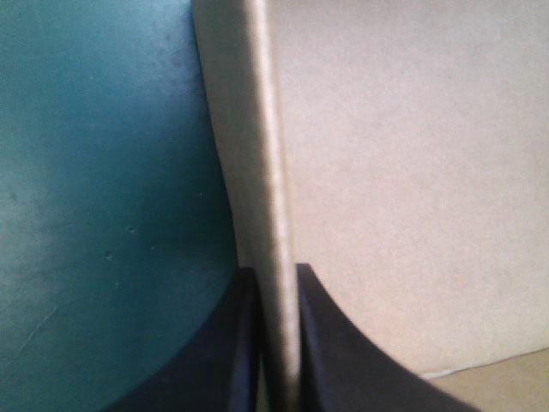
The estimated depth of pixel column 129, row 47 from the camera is 14.9 centimeters.
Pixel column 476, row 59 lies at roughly 17.6 centimeters from the camera.
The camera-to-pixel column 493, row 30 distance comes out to 17.7 centimeters.
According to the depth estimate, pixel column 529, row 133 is 18.9 centimeters from the camera.
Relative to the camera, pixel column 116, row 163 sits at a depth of 15.5 centimeters.
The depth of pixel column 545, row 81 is 18.7 centimeters.
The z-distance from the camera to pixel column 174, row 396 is 6.2 centimeters.
